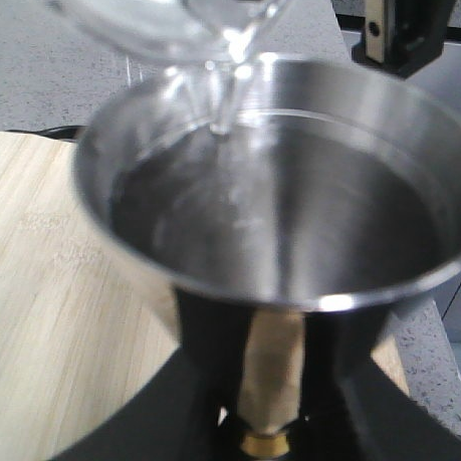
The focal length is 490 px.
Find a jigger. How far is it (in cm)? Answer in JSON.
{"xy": [347, 195], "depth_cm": 11.7}
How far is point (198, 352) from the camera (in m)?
0.070
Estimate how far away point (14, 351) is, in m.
0.174
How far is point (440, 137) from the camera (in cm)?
10.3
